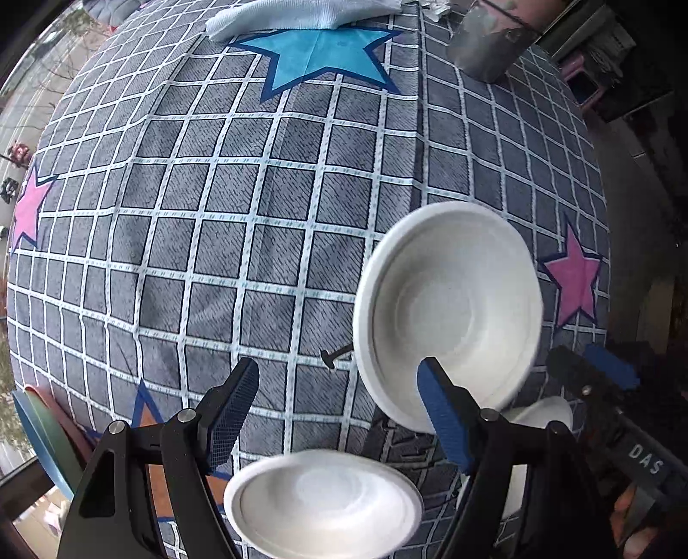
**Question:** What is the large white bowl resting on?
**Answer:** A grey checked cloth.

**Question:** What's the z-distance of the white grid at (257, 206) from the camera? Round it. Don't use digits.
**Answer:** Six inches

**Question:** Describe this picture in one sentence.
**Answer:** A gripper with two dark fingers is held over a grey cloth with a white grid and colourful stars, with white bowls, a folded light cloth and a metal container on it.

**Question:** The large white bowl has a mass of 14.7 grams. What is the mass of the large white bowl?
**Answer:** The large white bowl has a mass of 14.7 grams.

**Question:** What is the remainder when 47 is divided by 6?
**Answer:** The remainder is 5.

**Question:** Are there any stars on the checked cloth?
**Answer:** Yes, there are.

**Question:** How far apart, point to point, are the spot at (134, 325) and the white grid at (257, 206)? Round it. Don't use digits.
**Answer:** Five inches

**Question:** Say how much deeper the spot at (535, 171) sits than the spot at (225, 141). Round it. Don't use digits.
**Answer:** One inch

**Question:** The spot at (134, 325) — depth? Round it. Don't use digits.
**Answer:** Six inches

